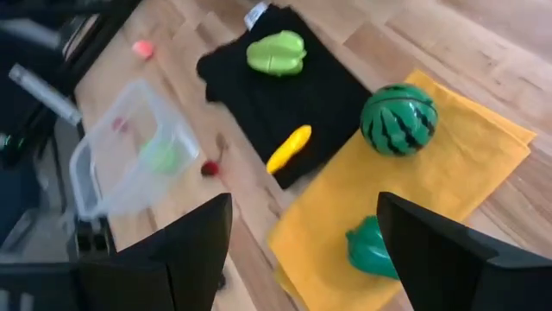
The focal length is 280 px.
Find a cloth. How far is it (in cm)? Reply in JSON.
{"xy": [316, 98], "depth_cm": 31.4}
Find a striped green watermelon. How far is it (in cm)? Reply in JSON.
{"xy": [399, 111], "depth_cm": 21.4}
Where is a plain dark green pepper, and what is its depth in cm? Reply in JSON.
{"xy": [368, 256], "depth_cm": 22.5}
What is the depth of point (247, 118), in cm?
35.0
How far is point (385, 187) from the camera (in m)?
0.258
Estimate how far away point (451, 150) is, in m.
0.242
